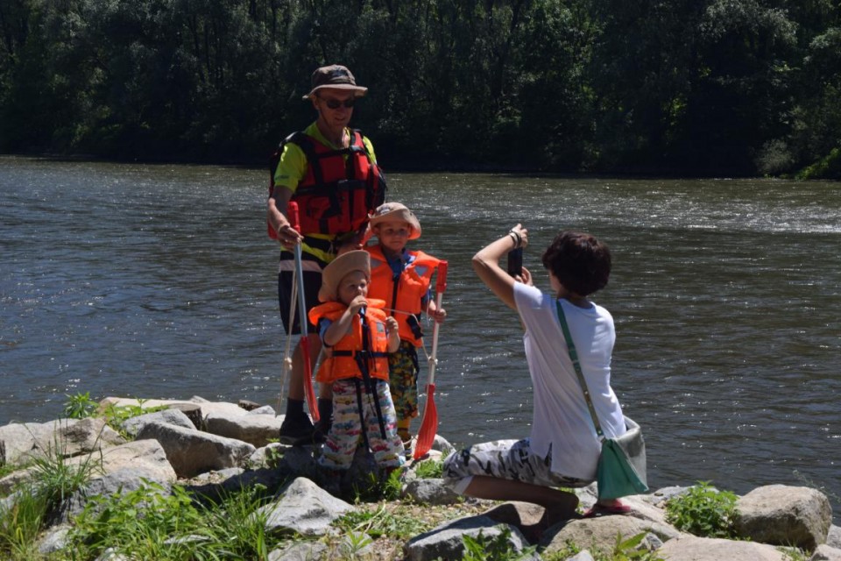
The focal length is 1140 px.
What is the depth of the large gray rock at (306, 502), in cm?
469.1
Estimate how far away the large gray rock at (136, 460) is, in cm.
557.8
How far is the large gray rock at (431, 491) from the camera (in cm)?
519.1
